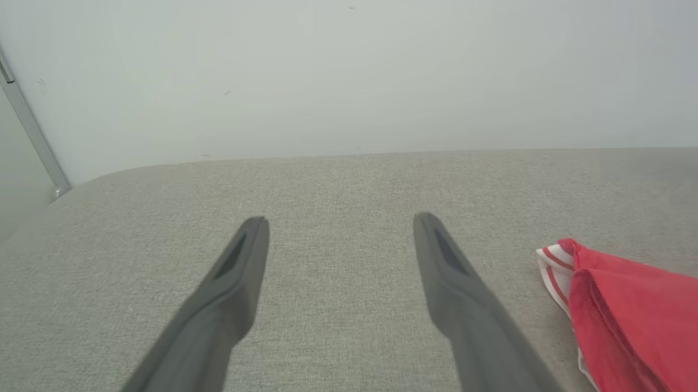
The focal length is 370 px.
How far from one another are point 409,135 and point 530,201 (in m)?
0.32

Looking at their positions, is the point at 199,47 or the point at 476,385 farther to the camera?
the point at 199,47

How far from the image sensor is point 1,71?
0.57 metres

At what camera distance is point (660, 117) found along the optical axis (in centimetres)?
62.2

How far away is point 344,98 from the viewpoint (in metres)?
0.61

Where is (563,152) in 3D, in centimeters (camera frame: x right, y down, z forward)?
(27.6, -5.6, 46.2)

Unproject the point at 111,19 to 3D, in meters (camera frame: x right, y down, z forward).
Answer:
(-0.359, -0.268, 0.553)

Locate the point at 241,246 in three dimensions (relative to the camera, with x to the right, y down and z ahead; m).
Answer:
(-0.026, 0.013, 0.091)

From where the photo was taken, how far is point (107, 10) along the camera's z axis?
0.55 meters

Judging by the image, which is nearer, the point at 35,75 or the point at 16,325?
the point at 16,325

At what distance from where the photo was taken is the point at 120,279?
0.29 meters

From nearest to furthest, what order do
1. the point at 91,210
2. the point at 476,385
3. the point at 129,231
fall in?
the point at 476,385
the point at 129,231
the point at 91,210

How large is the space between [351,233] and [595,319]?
190 millimetres

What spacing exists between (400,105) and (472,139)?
14.4 cm

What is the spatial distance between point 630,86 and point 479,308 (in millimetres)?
718

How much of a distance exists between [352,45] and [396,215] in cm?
33.9

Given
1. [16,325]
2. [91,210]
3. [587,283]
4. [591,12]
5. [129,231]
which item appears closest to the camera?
[587,283]

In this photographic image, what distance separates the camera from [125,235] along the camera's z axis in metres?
0.35

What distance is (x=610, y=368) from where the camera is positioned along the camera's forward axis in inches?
7.50

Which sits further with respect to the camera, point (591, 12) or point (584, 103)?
point (584, 103)

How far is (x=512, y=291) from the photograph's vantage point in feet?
0.85

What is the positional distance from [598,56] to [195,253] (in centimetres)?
64.7

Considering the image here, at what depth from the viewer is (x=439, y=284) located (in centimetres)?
8.2
